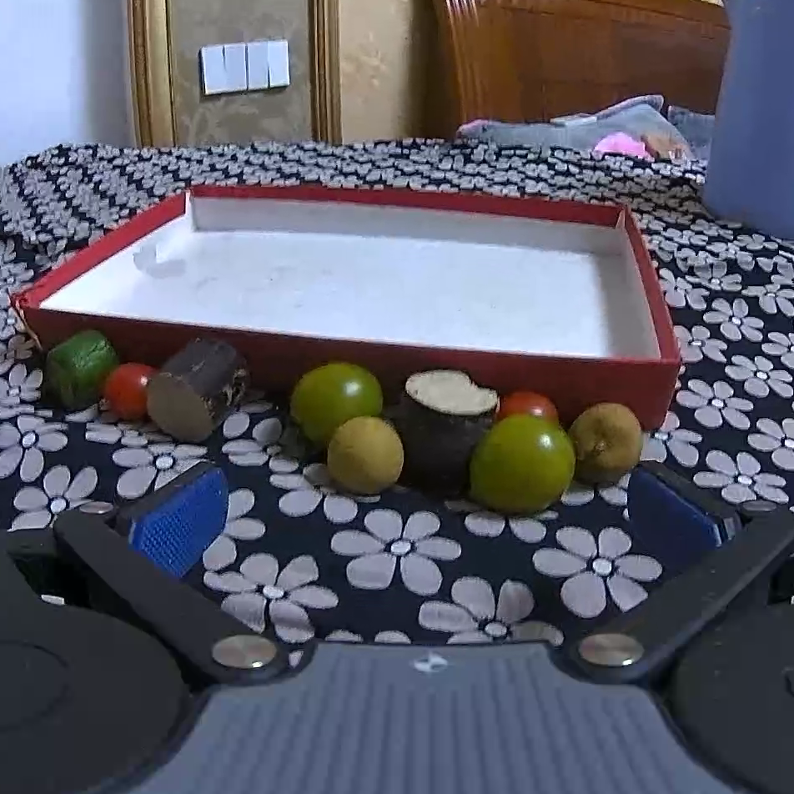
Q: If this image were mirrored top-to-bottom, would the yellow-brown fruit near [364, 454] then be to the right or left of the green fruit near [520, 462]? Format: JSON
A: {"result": "left"}
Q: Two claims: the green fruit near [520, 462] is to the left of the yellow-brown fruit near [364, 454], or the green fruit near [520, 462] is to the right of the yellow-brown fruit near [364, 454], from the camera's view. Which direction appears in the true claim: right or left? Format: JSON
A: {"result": "right"}
